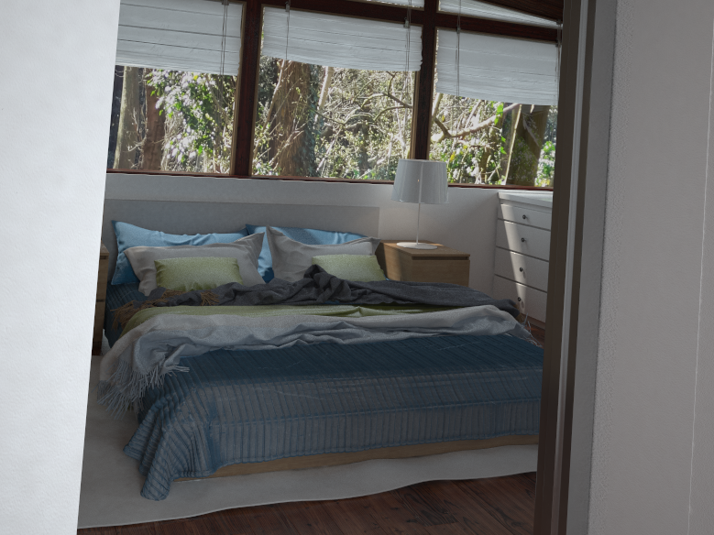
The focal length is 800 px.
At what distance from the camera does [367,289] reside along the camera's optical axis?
429 cm

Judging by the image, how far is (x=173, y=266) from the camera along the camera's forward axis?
14.7ft

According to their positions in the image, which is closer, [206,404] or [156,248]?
[206,404]

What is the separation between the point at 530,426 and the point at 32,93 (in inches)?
126

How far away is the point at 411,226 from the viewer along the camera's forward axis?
5.87 metres

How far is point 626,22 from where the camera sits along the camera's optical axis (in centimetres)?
140

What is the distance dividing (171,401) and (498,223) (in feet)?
11.8

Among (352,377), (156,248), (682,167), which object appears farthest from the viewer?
(156,248)

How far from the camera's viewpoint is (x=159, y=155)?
5.21 meters

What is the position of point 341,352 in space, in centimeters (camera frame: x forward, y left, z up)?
(365, 7, -36)

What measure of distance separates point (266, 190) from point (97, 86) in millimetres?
4885

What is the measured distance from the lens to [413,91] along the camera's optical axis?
5842 millimetres

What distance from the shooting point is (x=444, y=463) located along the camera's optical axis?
3.32 metres

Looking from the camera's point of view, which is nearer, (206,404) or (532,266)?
(206,404)

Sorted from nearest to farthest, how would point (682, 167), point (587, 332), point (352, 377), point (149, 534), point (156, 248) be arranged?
point (682, 167) → point (587, 332) → point (149, 534) → point (352, 377) → point (156, 248)

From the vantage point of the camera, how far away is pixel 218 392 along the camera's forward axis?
3.09 metres

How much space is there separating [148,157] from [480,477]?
3.07 m

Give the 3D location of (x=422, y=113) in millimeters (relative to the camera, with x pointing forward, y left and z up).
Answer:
(5894, -488, 1141)

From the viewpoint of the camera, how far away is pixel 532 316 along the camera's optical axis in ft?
18.9

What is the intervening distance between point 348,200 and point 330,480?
9.21ft

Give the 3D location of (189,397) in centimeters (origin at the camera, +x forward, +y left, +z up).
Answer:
(304, 60, -45)

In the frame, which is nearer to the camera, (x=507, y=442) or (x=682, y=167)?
(x=682, y=167)

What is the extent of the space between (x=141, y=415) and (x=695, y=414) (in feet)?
8.06
